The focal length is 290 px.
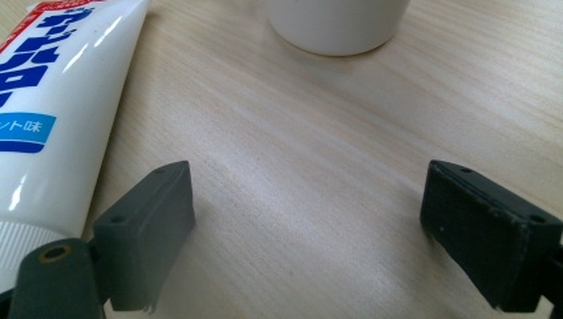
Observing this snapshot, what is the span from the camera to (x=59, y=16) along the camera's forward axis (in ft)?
0.418

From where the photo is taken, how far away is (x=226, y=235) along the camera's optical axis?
0.330 ft

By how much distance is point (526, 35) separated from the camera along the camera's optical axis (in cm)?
14.6

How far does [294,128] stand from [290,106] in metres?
0.011

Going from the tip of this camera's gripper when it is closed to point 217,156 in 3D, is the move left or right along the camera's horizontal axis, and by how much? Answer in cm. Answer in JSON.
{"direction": "left", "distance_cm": 3.4}

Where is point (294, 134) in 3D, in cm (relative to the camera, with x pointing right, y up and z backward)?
(0.5, 1.0, -12.0)

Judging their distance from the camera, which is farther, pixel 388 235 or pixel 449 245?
pixel 388 235

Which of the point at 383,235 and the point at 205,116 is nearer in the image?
the point at 383,235

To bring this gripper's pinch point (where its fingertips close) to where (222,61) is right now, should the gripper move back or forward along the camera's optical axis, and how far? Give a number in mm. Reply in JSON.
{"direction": "forward", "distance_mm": 28}

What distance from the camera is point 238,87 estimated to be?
0.133m

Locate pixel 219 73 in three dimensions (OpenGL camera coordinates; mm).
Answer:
(-29, 40, -137)

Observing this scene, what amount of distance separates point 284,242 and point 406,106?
0.259 feet

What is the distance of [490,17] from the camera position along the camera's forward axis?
15.3 centimetres

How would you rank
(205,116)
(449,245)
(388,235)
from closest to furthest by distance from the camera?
(449,245) < (388,235) < (205,116)

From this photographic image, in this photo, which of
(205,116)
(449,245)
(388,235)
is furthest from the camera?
(205,116)

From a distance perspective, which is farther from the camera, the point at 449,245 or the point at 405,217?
the point at 405,217

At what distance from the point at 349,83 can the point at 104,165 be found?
4.36 inches

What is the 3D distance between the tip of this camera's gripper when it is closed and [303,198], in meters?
0.010

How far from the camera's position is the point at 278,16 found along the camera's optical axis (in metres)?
0.134

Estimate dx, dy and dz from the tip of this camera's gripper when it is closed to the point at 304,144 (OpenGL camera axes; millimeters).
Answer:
(1, 13, -5)

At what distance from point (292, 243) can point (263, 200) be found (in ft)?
0.063

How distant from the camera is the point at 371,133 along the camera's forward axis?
0.120 metres

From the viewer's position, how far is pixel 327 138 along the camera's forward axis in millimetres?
119

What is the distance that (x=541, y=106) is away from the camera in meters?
0.124

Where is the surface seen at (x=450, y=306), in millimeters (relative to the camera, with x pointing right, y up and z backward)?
(53, -46, -89)

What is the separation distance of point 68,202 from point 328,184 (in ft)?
0.275

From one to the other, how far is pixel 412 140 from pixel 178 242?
0.313 ft
